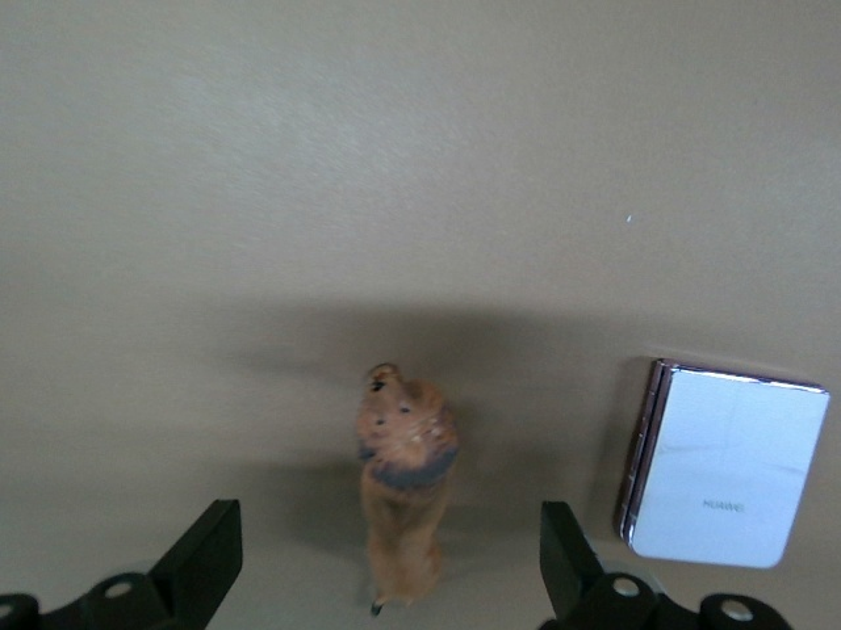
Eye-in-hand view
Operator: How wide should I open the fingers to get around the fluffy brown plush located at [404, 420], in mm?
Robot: 28
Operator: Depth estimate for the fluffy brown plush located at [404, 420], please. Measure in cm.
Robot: 15
